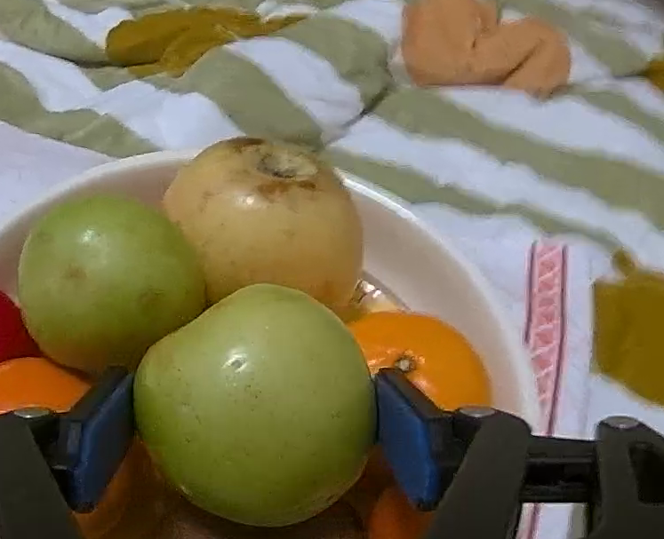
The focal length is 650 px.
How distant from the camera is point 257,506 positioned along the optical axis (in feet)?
0.404

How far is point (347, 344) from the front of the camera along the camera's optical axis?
13.2 centimetres

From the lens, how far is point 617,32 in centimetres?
81.8

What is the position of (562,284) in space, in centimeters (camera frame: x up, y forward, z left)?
(-0.8, 28.9, -10.4)

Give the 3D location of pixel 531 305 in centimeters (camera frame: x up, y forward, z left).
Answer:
(-1.6, 28.0, -8.6)

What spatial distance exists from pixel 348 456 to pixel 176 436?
0.110ft

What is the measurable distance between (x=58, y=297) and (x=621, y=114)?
0.707m

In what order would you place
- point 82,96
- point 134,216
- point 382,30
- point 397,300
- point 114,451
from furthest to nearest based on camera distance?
point 382,30
point 82,96
point 397,300
point 134,216
point 114,451

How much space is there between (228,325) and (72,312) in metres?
0.056

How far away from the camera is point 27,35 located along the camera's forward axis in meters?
0.651

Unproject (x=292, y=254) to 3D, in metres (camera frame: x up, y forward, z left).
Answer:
(0.005, 0.202, 0.012)

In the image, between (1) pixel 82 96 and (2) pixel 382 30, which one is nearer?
(1) pixel 82 96

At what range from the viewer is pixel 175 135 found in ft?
1.731

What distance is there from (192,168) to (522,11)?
0.782 metres

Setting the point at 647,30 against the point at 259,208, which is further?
the point at 647,30

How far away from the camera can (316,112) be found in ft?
2.011

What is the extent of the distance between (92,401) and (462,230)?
16.92 inches

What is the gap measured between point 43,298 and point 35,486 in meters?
0.099

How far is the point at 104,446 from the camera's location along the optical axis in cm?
11.0

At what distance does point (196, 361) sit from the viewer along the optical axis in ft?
0.406

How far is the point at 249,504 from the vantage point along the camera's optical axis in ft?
0.402

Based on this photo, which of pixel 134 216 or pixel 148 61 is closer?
pixel 134 216

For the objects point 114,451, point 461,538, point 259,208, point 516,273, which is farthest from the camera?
point 516,273
